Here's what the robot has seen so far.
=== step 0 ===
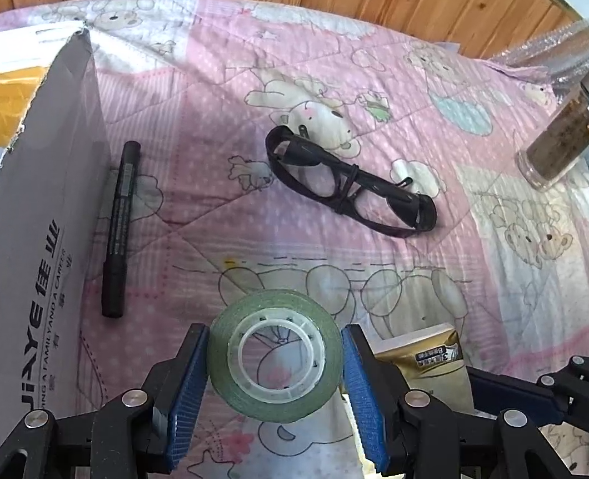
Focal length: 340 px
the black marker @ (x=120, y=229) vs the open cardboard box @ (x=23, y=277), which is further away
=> the black marker
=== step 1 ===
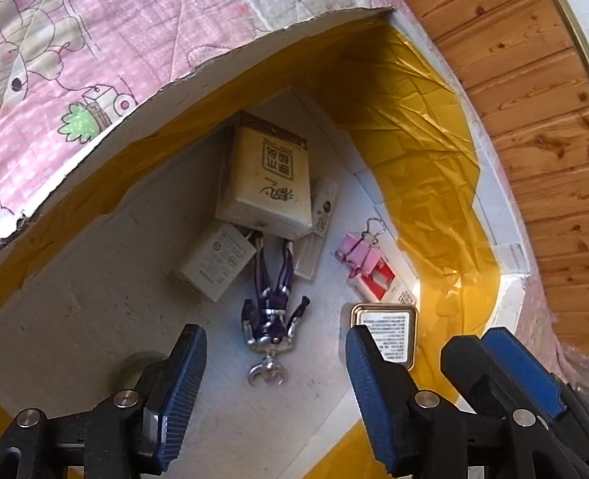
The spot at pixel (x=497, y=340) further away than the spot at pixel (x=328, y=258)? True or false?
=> false
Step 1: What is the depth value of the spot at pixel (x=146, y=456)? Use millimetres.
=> about 60 millimeters
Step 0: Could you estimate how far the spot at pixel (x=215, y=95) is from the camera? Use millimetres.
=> about 287 millimeters
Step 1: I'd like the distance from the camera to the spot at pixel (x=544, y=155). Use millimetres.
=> about 437 millimeters
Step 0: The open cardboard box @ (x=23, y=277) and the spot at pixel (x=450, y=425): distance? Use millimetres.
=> about 146 millimeters
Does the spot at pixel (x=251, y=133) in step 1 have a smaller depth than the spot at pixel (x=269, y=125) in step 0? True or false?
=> true
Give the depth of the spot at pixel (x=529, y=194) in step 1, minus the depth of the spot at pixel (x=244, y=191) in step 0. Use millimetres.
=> 252 millimeters
